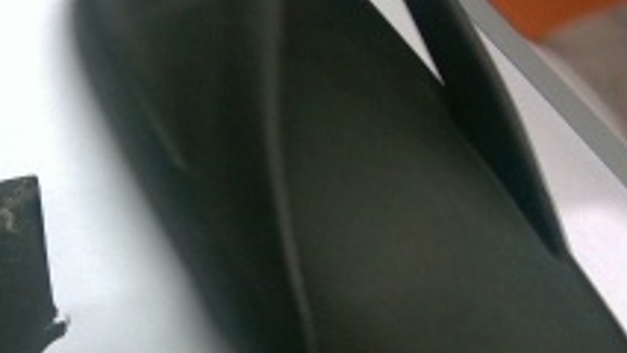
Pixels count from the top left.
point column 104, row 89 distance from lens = 22 centimetres
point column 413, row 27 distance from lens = 28 centimetres
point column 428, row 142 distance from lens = 22 centimetres
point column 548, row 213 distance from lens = 21 centimetres
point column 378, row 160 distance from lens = 21 centimetres
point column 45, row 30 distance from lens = 24 centimetres
